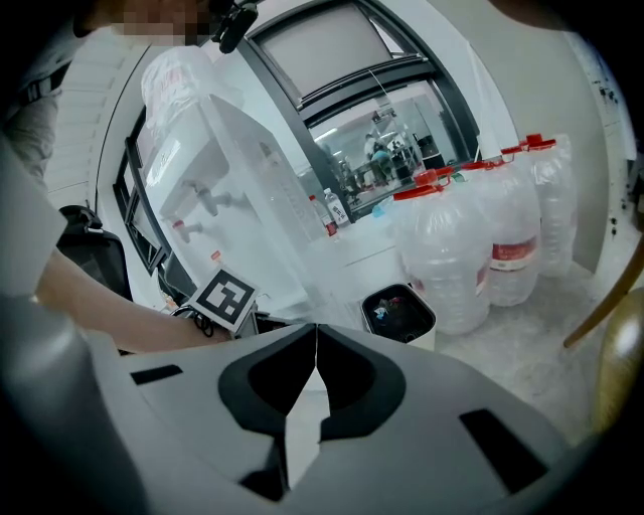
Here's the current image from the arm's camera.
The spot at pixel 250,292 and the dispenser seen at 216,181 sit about 22.5 centimetres from each other.
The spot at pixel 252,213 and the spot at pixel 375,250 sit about 47.8 centimetres from each other.
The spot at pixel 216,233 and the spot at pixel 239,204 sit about 9.2 centimetres from each other.
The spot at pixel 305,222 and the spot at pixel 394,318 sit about 41.0 centimetres from each other.
